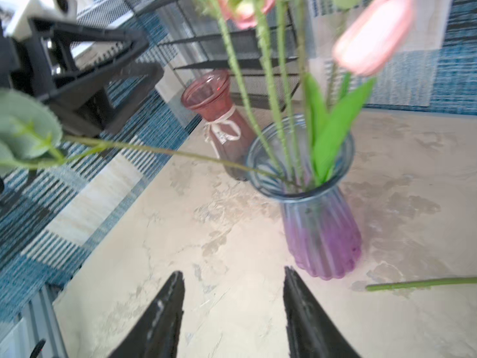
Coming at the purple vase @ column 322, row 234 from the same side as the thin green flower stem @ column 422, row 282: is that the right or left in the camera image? Right
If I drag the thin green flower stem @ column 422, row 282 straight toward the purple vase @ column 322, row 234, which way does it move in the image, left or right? Left
